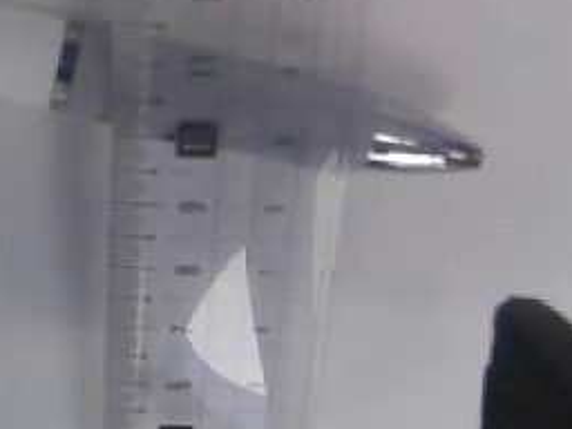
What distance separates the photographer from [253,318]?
15.2 centimetres

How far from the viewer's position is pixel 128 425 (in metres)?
0.160

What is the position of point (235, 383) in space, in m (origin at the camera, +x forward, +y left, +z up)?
(0.157, 0.007, -0.023)

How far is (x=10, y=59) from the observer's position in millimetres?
127

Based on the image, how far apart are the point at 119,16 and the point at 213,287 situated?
0.040 metres

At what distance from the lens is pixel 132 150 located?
5.32 inches

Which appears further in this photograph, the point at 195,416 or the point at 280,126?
the point at 195,416

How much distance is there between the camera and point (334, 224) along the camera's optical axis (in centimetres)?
14.9

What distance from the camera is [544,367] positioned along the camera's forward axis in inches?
4.16

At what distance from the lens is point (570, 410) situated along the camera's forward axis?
0.100 meters

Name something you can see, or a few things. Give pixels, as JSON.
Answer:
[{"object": "clear ruler", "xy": [226, 39]}]

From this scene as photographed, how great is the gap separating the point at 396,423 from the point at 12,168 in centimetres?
7.0

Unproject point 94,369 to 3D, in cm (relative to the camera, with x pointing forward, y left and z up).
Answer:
(15.8, 2.7, -2.2)

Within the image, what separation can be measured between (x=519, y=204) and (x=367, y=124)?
0.094ft

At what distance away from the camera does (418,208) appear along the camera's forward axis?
0.501ft

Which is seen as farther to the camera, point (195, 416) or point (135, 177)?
point (195, 416)
